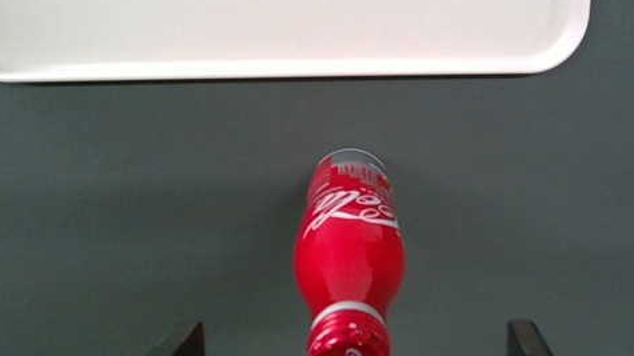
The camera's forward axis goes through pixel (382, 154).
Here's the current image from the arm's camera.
The camera defines the axes x right, y forward, z up. What's the position of the bottle relative to it in m?
Answer: -0.015, 0.218, -0.042
